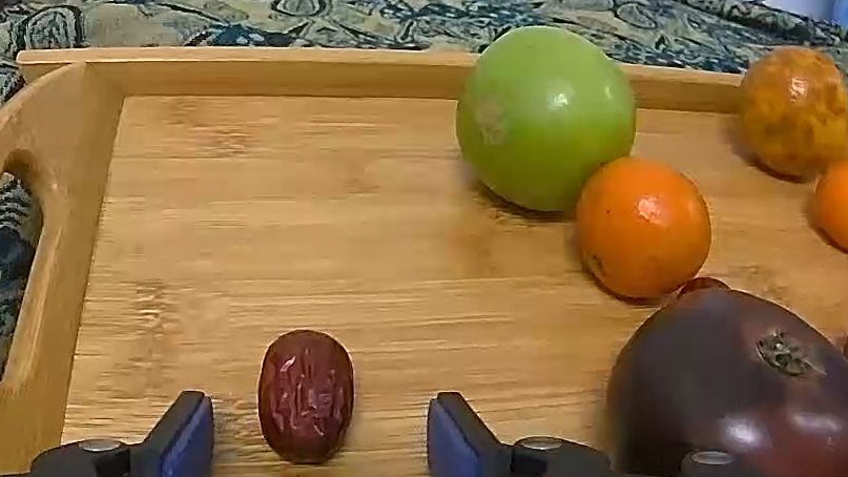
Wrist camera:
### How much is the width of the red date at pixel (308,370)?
0.8 in

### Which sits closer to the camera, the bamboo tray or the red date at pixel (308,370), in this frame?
The red date

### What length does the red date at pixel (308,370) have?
1.2 in

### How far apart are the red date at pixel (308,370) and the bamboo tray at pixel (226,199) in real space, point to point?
3.7 in

